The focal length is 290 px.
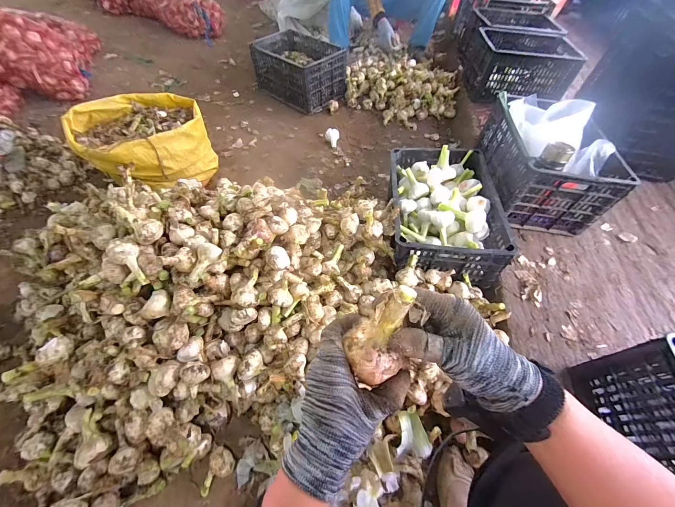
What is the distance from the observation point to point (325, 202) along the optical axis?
80.0 centimetres

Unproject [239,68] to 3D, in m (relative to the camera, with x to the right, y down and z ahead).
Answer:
(-0.602, -1.140, 1.755)

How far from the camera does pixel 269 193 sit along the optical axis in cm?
67.5

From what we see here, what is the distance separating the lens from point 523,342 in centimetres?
70.3

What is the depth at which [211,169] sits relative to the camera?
3.558ft

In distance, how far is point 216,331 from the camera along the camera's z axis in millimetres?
678

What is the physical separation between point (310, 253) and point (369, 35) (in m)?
1.674

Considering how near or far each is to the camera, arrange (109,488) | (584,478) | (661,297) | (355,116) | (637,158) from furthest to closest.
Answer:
(355,116) → (637,158) → (661,297) → (109,488) → (584,478)

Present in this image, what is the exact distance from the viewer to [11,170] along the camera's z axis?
3.074 ft

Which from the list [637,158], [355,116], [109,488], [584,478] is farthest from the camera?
[355,116]

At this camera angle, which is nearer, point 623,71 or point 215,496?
point 215,496

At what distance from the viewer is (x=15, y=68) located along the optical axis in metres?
1.203

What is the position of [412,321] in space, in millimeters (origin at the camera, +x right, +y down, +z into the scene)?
(67, 61, 255)

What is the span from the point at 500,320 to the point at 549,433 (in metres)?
0.570

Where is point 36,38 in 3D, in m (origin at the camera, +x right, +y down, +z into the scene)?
(-1.348, -0.960, 1.278)

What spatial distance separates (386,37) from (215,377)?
2006 mm

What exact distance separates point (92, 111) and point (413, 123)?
4.252 feet

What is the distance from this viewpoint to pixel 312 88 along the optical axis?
1358 millimetres

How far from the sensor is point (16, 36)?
3.848 ft

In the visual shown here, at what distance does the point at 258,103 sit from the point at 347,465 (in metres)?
1.660

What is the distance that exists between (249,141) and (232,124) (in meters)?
0.185

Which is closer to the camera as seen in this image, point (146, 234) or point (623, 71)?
point (146, 234)
